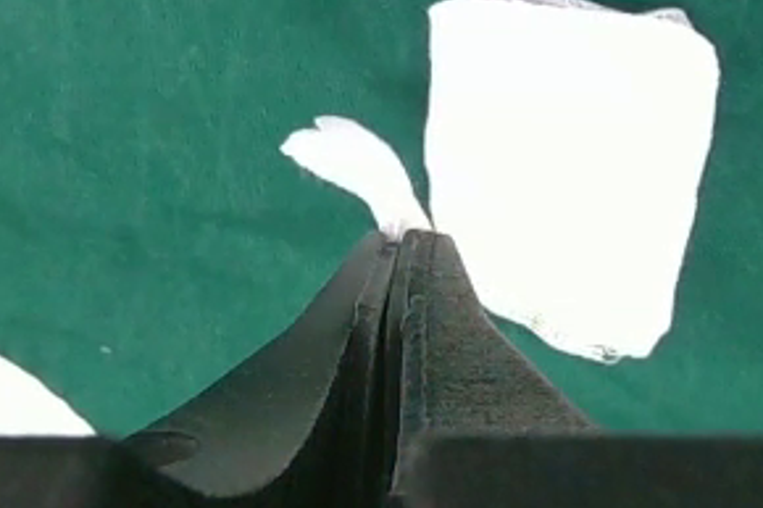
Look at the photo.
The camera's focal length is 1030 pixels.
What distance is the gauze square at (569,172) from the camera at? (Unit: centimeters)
19.3
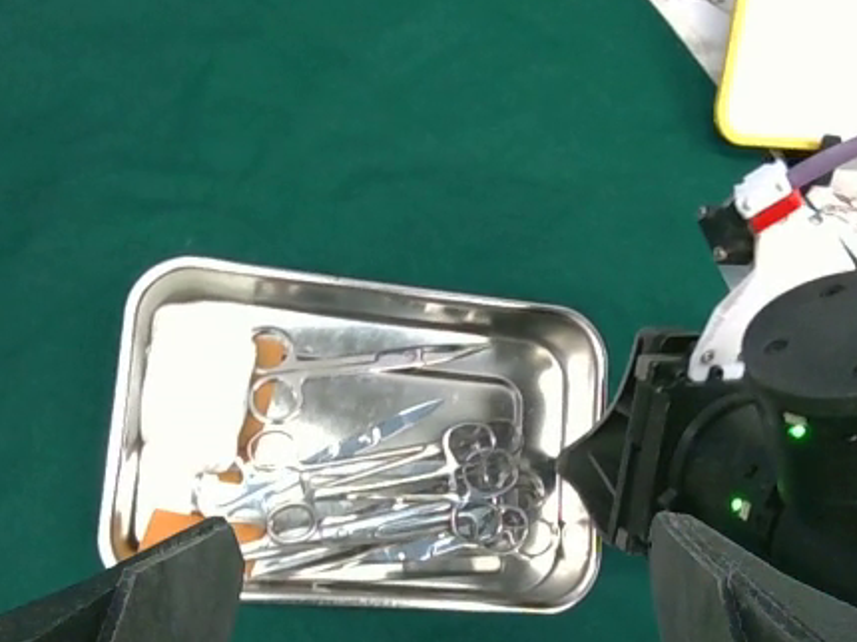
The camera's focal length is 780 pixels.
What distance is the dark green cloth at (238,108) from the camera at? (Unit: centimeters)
42.7
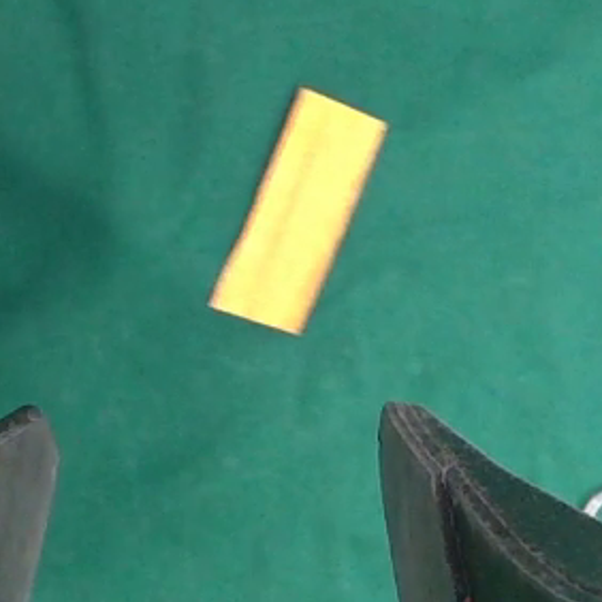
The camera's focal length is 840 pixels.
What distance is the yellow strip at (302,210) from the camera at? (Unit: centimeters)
21.4
